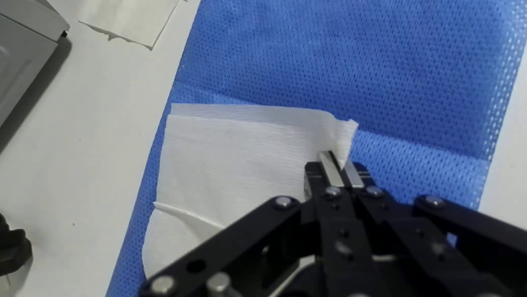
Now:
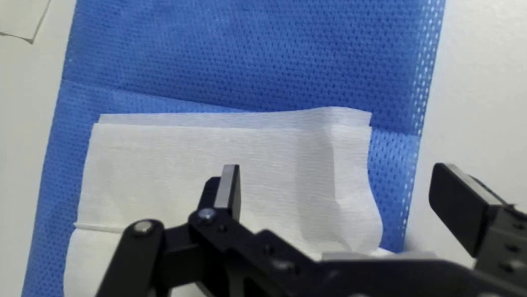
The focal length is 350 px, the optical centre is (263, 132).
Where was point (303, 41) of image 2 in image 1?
[386, 66]
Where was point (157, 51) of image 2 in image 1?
[255, 65]
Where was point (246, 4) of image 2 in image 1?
[337, 31]
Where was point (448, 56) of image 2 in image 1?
[525, 91]
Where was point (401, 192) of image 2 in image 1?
hidden
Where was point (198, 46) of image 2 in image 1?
[290, 63]
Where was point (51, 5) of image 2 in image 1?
[171, 21]
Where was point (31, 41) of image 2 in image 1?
[151, 48]
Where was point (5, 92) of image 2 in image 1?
[126, 88]
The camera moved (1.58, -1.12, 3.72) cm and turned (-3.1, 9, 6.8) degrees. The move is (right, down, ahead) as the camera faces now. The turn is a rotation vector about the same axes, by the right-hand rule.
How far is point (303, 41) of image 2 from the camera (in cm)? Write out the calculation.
In image 1: (386, 66)
Lens distortion: small
With the camera's turn undone = (386, 66) rotated by (3.1, -9, -6.8) degrees = (319, 39)
Shift in x = 319 - 303 = 16 px
Pixels from centre = 319 - 263 = 56 px
Depth = (focal length * move right - pixels from centre * move ahead) / shift = (350 * 1.58 - 56 * 3.72) / 16 = (553 - 208.32) / 16 = 344.68 / 16 = 21.5 cm
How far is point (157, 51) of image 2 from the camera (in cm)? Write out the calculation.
In image 1: (255, 65)
Lens distortion: small
With the camera's turn undone = (255, 65) rotated by (3.1, -9, -6.8) degrees = (190, 49)
Shift in x = 190 - 157 = 33 px
Pixels from centre = 190 - 263 = -73 px
Depth = (focal length * move right - pixels from centre * move ahead) / shift = (350 * 1.58 - (-73) * 3.72) / 33 = (553 - (-271.56)) / 33 = 824.56 / 33 = 25.0 cm
